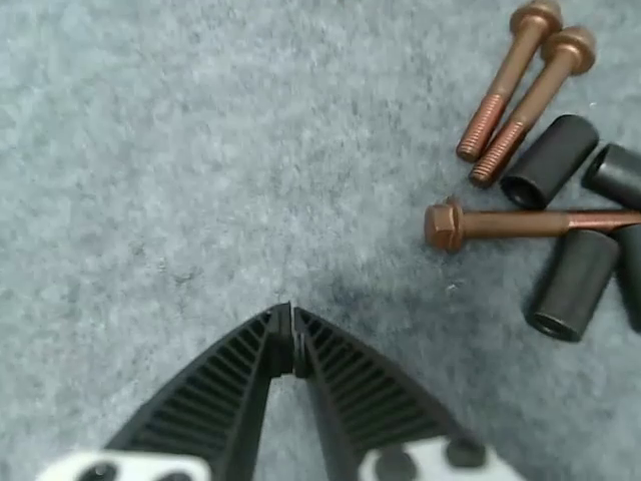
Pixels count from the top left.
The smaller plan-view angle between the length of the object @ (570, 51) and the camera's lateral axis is 58 degrees.
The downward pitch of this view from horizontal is 70 degrees.
